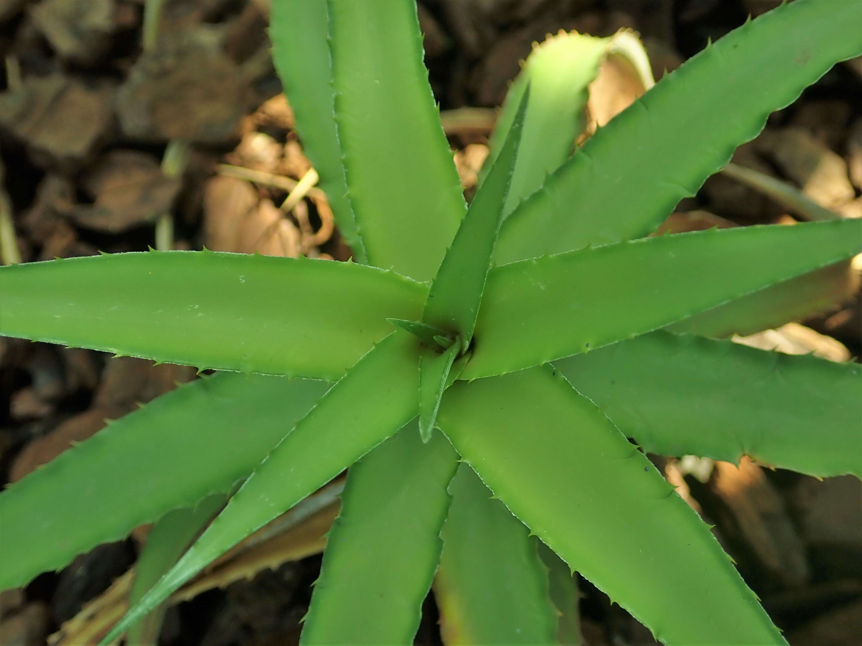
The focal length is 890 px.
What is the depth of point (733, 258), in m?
0.211
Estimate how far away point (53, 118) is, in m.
0.361
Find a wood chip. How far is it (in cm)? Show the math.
Pixel: (761, 519)
Endpoints: (725, 462), (803, 582)
Size in the image = √((803 − 725)² + (582 − 462)²) = 143 px
True size ≈ 5.0 cm
Depth = focal length × true size / size in the image = 890 × 5.0 / 143 = 31.1 cm
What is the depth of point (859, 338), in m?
0.329
